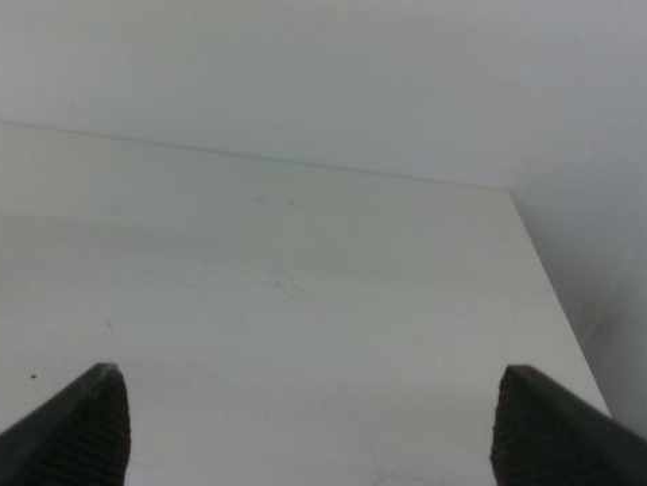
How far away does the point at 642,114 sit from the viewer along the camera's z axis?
61.6cm

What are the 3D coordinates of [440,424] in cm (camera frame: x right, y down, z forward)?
(7.1, 11.0, 37.8)

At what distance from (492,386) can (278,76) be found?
35.4cm

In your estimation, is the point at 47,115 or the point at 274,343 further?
the point at 47,115

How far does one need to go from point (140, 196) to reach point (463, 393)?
320 mm

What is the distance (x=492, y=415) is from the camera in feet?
1.284

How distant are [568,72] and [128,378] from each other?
482 millimetres

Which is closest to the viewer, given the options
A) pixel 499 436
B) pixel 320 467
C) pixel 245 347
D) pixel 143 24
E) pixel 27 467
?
pixel 27 467

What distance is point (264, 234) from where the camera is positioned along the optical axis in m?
0.521

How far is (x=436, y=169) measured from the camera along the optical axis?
653 mm

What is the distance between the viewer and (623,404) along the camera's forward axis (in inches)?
25.53

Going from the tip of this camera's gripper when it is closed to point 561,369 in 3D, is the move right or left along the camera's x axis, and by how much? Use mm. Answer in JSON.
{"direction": "right", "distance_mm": 166}

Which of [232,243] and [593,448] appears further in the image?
[232,243]

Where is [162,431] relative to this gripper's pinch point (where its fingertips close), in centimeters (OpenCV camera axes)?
(-8.9, 7.4, 21.8)

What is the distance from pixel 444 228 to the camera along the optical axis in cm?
58.2

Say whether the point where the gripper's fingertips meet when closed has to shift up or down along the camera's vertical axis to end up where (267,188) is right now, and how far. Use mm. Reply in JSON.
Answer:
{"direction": "up", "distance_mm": 84}

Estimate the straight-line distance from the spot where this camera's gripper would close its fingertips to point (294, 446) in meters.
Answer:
0.242

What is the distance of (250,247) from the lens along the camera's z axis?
0.501 m

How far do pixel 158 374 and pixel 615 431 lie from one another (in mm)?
315

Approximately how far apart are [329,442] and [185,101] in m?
0.401

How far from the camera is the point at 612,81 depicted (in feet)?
1.960

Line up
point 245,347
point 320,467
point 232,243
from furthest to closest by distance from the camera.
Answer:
point 232,243 → point 245,347 → point 320,467

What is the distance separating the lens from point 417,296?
483 millimetres

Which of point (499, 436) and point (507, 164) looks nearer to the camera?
point (499, 436)

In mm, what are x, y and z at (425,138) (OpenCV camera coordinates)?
(104, -107, 633)

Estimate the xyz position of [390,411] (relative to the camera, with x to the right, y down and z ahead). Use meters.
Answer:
(0.041, 0.103, 0.380)

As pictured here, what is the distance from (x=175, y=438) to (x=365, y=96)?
1.288ft
